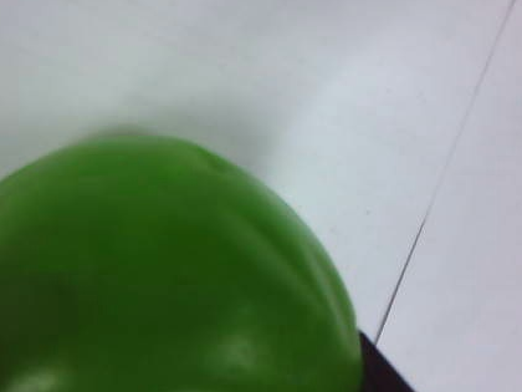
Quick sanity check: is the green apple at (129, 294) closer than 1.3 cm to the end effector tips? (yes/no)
No
